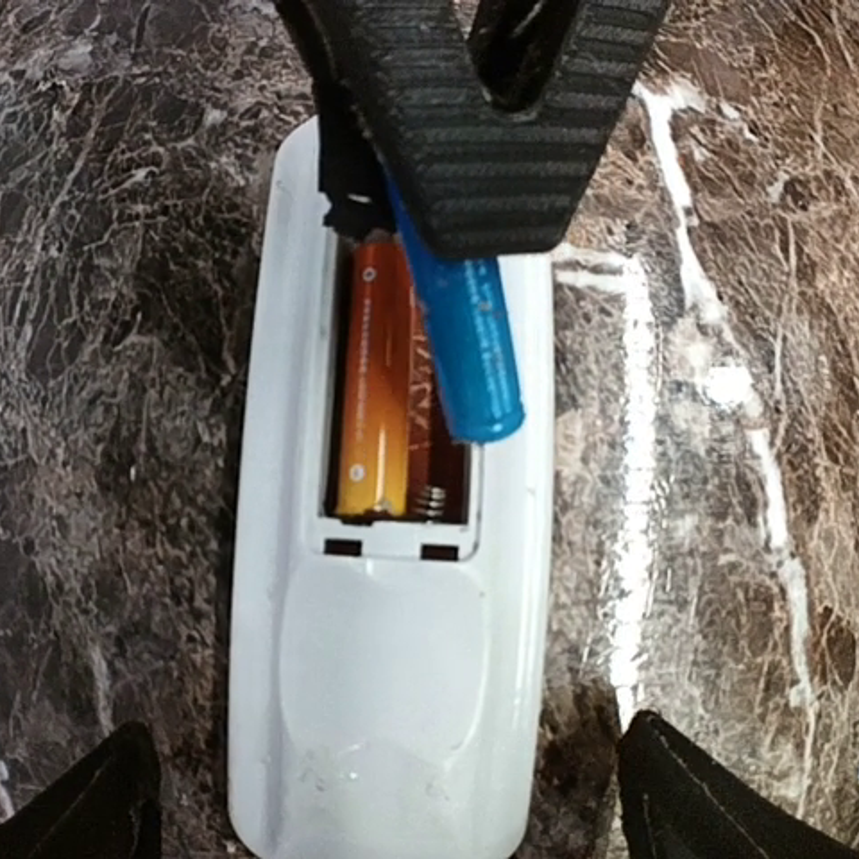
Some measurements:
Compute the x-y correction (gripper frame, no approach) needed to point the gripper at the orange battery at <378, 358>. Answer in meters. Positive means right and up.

(-0.002, 0.060)

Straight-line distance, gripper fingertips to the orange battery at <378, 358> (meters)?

0.065

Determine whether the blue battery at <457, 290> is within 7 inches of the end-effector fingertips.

Yes

